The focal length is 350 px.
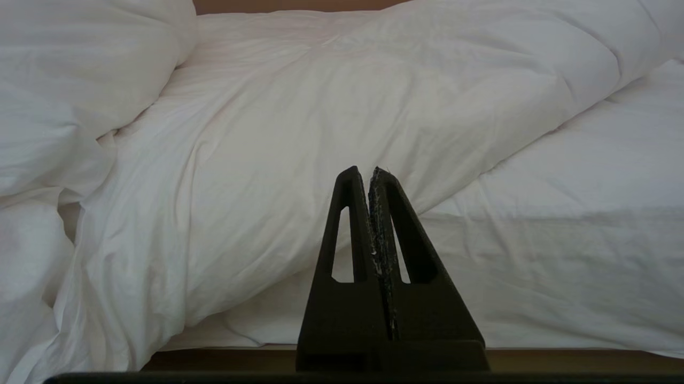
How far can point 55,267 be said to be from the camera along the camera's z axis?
0.289 m

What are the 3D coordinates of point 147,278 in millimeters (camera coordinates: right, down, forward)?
(-193, 81, 337)

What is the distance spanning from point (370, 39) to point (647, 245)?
536 mm

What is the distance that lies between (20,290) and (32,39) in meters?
0.288

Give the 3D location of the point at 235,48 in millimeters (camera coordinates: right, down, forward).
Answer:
(-273, -376, 871)

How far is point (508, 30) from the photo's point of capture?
511 mm

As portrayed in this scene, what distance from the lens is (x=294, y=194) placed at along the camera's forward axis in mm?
359

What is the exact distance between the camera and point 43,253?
0.939 feet

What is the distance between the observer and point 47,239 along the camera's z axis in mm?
294

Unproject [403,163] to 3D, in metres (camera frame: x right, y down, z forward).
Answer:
(0.066, -0.036, 0.380)

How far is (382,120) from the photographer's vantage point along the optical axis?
0.398m

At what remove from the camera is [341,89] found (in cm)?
44.9

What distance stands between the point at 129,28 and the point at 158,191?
321mm

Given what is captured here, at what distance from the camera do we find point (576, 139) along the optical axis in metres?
0.488

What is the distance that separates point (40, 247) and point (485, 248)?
0.449 metres

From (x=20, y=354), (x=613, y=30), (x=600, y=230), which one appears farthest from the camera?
(x=613, y=30)

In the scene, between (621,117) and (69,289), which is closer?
(69,289)

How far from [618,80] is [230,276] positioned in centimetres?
64.6

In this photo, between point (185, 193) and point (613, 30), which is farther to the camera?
point (613, 30)

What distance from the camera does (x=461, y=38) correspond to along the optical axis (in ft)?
1.765

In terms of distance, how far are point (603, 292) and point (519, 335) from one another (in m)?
0.121

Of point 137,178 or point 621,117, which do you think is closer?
point 137,178

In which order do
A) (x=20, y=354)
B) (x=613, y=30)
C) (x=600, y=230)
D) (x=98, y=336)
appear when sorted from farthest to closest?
(x=613, y=30)
(x=600, y=230)
(x=98, y=336)
(x=20, y=354)
